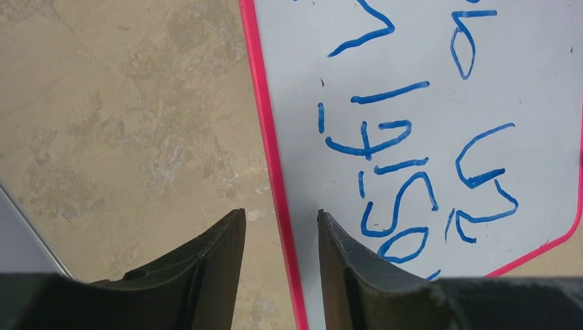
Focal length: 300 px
(1) The point at <251, 306> vs the point at <452, 173>, which is nearer the lens?
Solution: The point at <452, 173>
(2) please estimate depth for the point at <258, 92>
Solution: ~5.3 inches
(3) What is the distance between the camera and the point at <541, 35>?
Solution: ~8.2 inches
